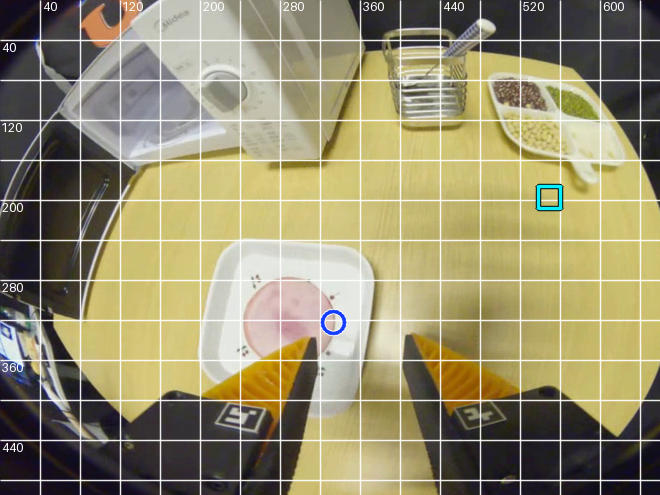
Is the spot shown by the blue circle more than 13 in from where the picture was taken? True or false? False
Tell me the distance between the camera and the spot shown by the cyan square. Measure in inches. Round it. Approximately 7 in
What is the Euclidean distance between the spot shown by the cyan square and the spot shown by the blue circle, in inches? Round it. Approximately 9 in
